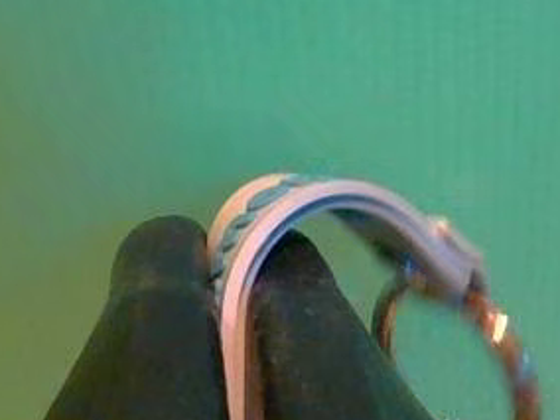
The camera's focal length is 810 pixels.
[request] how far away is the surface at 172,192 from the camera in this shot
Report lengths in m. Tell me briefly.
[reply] Roughly 0.104 meters.
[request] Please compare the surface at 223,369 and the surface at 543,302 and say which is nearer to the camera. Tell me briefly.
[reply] I'd say the surface at 223,369.
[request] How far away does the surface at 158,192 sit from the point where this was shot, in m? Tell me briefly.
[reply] Maybe 0.104 meters.
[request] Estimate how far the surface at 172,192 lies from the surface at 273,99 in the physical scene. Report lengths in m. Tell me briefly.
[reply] About 0.018 meters, straight-line.
